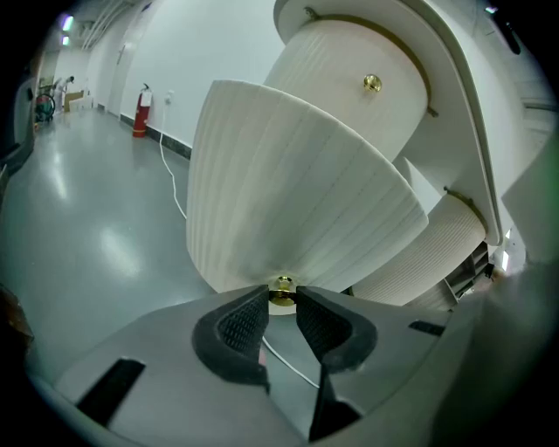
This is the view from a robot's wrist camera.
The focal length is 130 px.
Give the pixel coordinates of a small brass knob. [282, 291]
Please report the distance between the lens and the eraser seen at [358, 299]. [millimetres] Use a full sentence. This image doesn't seem to have an eraser in it.
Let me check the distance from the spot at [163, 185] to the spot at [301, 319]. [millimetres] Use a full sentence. The segment joining the spot at [163, 185] and the spot at [301, 319] has a length of 864 mm.
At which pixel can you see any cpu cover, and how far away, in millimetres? I can't spot any cpu cover.
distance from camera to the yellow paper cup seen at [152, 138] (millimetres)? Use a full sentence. I don't see the yellow paper cup anywhere in the frame.
